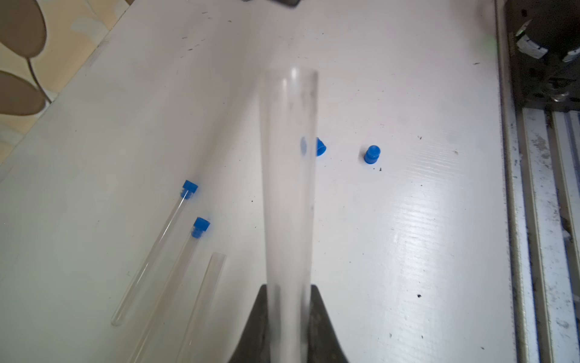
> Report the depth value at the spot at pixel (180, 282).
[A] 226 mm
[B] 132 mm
[A] 226 mm
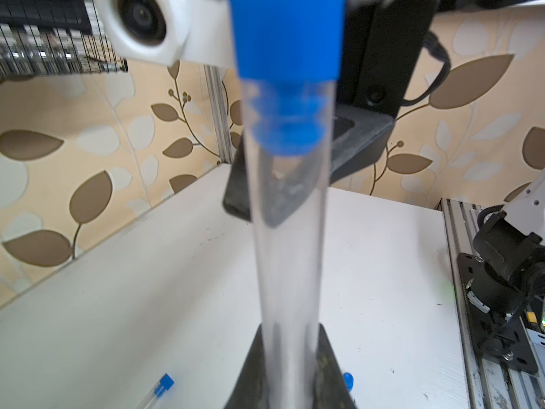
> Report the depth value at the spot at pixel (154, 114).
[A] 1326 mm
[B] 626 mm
[B] 626 mm
